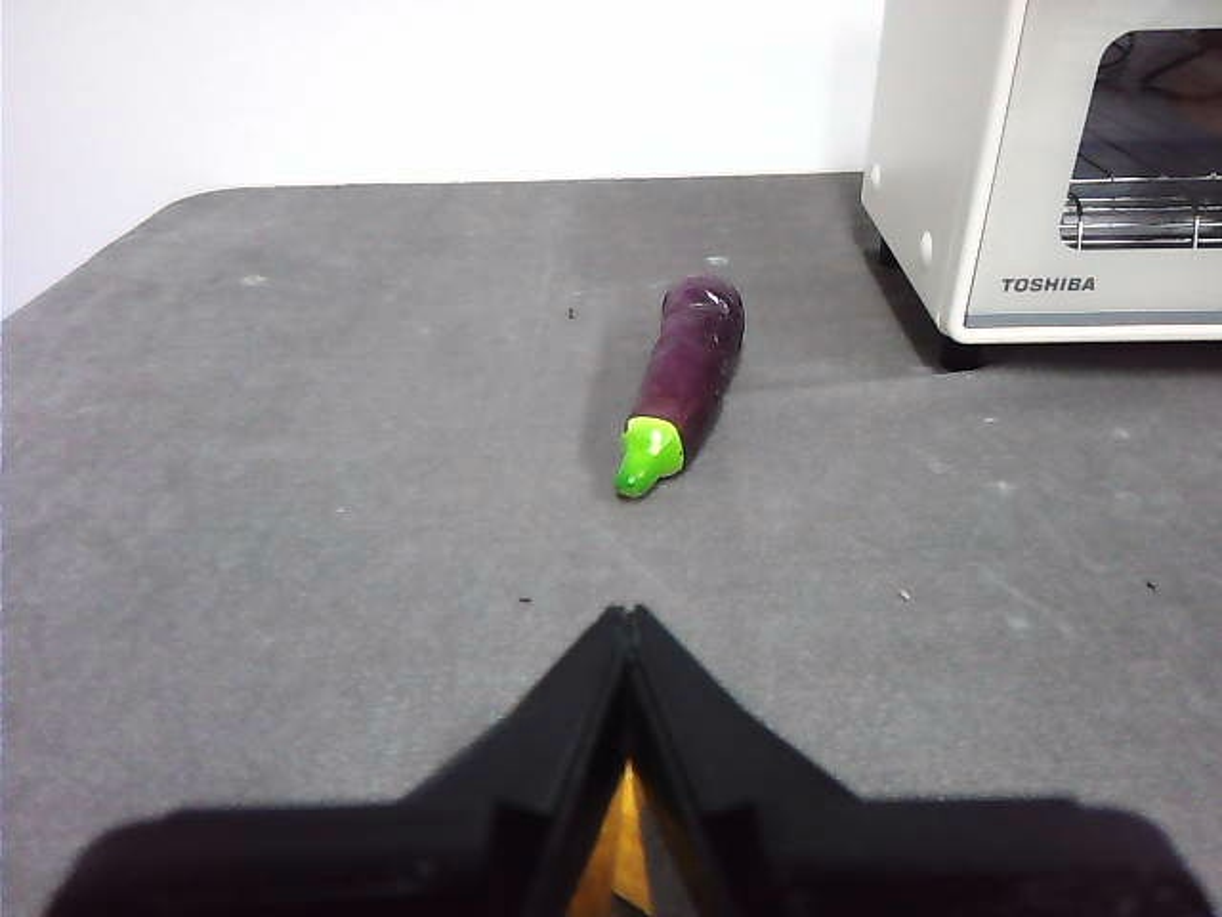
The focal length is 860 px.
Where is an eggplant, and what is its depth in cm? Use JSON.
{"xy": [684, 379], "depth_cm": 38.1}
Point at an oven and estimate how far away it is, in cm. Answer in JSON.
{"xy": [1041, 165], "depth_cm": 36.3}
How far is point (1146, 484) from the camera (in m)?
0.35
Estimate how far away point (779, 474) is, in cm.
36.9
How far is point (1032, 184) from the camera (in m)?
0.37
